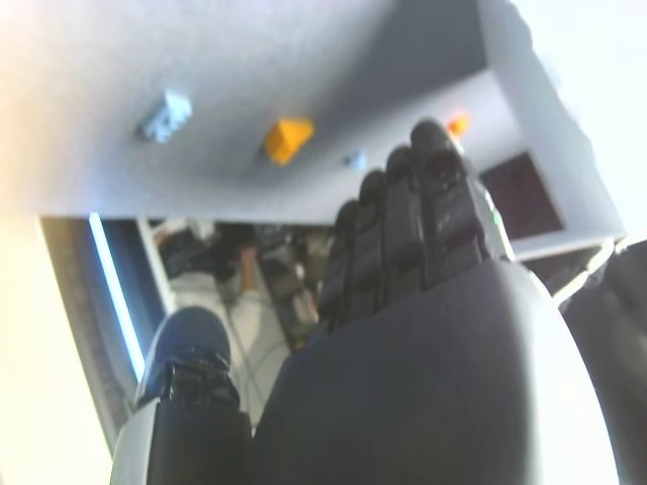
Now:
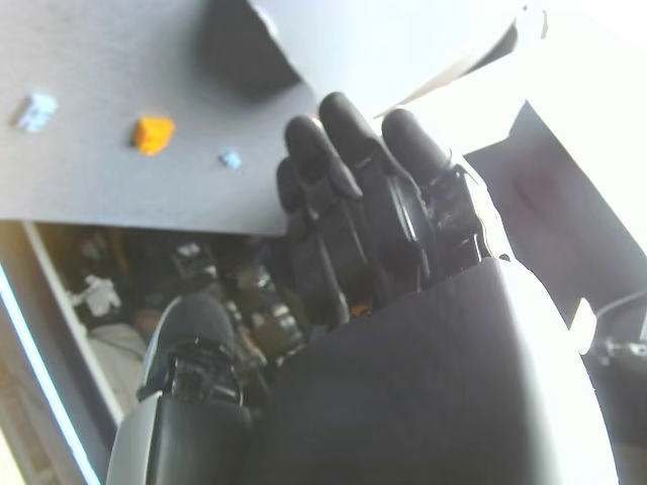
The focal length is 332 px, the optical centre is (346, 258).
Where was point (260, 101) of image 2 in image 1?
[415, 99]
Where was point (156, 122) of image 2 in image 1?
[294, 125]
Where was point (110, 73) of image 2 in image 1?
[261, 71]
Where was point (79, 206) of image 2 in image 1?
[194, 207]
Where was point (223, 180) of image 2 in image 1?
[341, 180]
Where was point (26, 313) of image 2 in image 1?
[129, 293]
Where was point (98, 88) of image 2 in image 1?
[242, 89]
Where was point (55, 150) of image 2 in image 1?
[180, 156]
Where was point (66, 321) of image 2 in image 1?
[164, 303]
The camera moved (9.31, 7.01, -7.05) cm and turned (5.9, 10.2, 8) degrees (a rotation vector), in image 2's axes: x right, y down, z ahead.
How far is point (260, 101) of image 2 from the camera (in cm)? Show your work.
Same point in image 1: (415, 99)
Lens distortion: small
Without the rotation = (415, 99) rotated by (-5.9, -10.2, -8) degrees = (334, 138)
Parallax in x = 334 − 260 = 74 px
Pixels from centre = 334 − 346 = -12 px
Depth = (focal length × move right − pixels from centre × move ahead) / parallax = (332 × 9.31 − (-12) × (-7.05)) / 74 = (3090.92 − 84.6) / 74 = 3006.32 / 74 = 40.6 cm
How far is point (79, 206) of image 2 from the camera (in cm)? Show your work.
Same point in image 1: (194, 207)
Lens distortion: small
Without the rotation = (194, 207) rotated by (-5.9, -10.2, -8) degrees = (113, 266)
Parallax in y = 266 − 206 = 60 px
Pixels from centre = 266 − 258 = 8 px
Depth = (focal length × move down − pixels from centre × move ahead) / parallax = (332 × 7.01 − 8 × (-7.05)) / 60 = (2327.32 − (-56.4)) / 60 = 2383.72 / 60 = 39.7 cm
